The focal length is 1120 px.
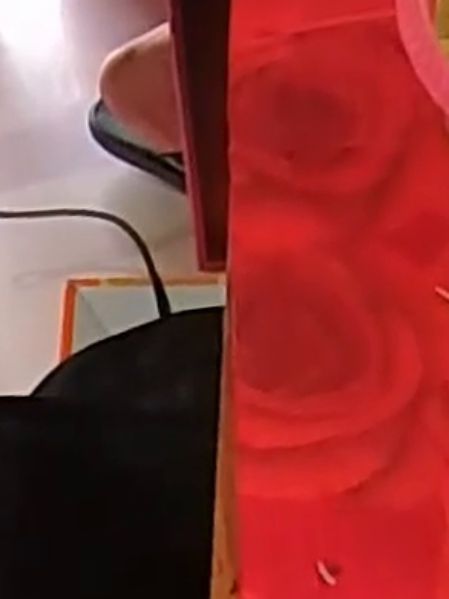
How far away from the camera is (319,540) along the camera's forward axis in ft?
1.002

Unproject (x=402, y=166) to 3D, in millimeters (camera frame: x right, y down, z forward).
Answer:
(58, -44, 370)

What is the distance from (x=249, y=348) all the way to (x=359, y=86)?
0.110m

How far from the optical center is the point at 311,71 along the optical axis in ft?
1.302

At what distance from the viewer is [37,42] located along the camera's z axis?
1.169 meters

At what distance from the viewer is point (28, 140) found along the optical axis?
40.50 inches

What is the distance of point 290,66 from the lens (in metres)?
0.397

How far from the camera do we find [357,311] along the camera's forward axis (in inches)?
13.48

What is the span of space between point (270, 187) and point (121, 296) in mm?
410

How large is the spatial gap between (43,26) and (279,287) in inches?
35.15

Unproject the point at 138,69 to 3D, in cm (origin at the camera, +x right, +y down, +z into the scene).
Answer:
(-6.9, -18.6, 89.6)

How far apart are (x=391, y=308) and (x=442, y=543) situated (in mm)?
73

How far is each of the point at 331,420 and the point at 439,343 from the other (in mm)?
42

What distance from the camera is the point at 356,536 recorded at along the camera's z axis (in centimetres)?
30.6

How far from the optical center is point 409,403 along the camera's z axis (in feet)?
1.073

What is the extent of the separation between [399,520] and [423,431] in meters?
0.028

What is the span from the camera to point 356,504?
31.1cm

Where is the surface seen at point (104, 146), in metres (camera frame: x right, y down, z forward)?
(-0.106, -0.136, 0.984)
